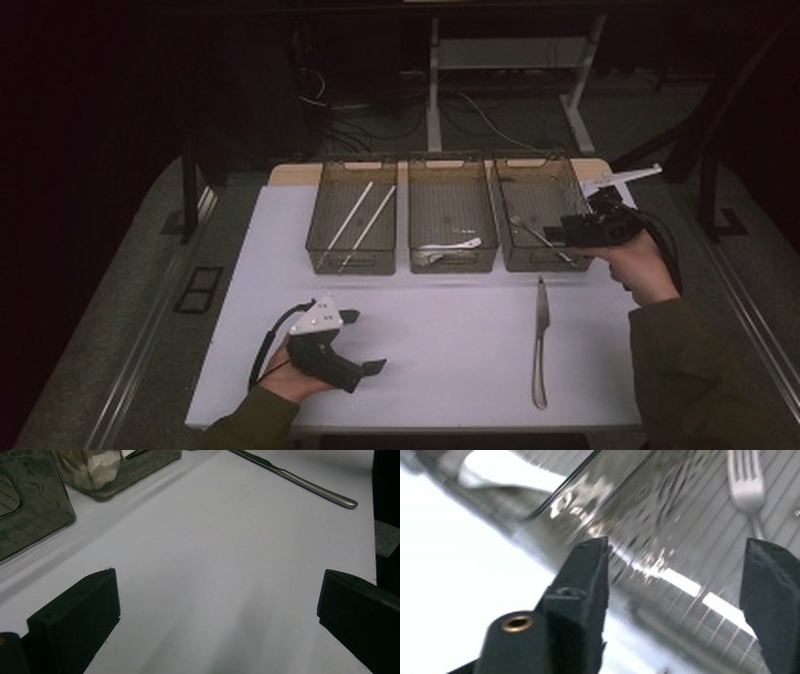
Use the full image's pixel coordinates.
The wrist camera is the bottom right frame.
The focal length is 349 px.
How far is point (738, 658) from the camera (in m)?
0.200
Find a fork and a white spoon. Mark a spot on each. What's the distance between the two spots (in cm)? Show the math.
Fork: pixel (746, 479), depth ≈ 25.3 cm
White spoon: pixel (501, 466), depth ≈ 28.1 cm
Gap across the image ≈ 19.0 cm
Depth gap = 28.1 − 25.3 = 2.8 cm
Total distance = √(gap across the image² + depth gap²) = √(19.0² + 2.8²) = 19.2 cm
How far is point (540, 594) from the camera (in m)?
0.234
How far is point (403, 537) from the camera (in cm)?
27.2
